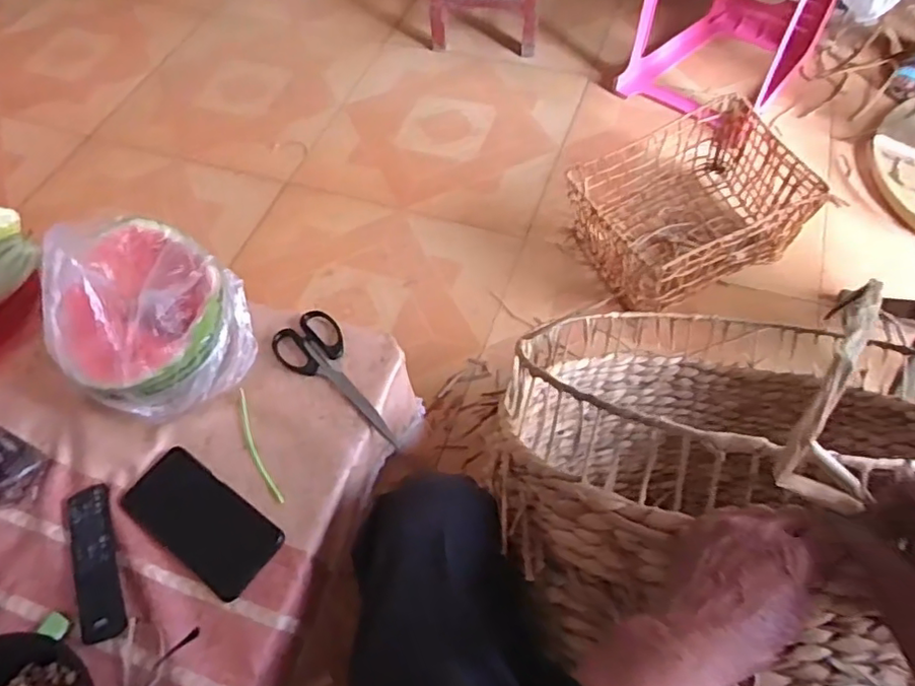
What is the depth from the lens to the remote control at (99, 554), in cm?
57.4
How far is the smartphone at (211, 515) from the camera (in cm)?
60.0
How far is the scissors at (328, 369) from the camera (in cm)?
67.5
